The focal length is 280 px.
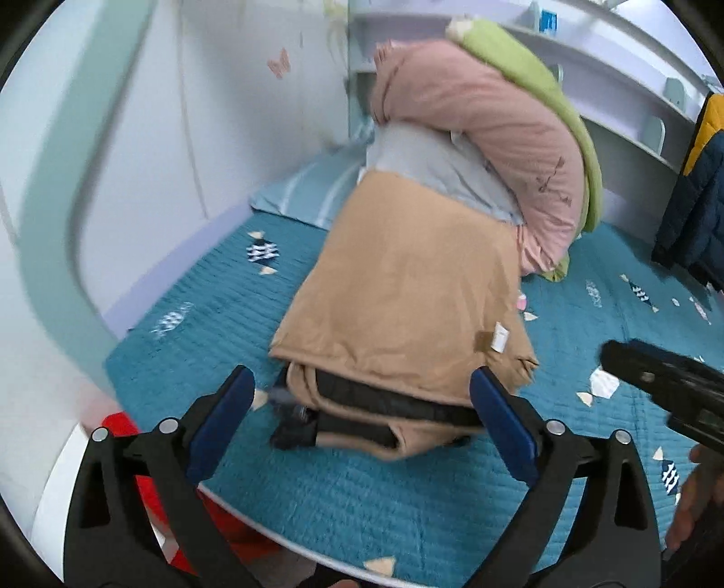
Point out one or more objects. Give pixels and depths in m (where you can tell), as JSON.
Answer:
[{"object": "teal bedspread", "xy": [217, 289], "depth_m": 0.460}, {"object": "pale grey pillow", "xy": [435, 163], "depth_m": 0.481}, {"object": "pink pillow", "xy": [480, 131], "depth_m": 0.417}, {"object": "dark jacket", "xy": [697, 199]}, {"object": "tan garment", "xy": [403, 289], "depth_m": 0.246}]

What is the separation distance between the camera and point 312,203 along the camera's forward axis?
2.020 ft

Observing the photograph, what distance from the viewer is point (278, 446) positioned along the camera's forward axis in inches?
9.29

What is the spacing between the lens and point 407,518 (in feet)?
0.741

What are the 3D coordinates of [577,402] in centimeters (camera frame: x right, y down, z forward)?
(34.1, 17.5, 31.4)

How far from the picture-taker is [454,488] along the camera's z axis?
250 mm

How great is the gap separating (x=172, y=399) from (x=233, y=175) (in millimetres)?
487

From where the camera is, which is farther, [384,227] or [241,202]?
[241,202]

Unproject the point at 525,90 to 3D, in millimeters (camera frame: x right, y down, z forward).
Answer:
(321, -398, 362)

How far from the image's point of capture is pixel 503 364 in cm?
23.8

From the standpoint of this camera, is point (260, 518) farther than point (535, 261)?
No

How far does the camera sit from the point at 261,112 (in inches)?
21.21

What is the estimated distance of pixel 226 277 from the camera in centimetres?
48.5

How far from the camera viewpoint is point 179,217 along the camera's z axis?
451 mm

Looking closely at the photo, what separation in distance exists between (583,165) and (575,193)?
105mm

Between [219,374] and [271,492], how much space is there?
18.3 cm

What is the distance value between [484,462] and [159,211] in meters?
0.653

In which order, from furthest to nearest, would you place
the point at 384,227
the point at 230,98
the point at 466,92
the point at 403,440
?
1. the point at 230,98
2. the point at 466,92
3. the point at 384,227
4. the point at 403,440
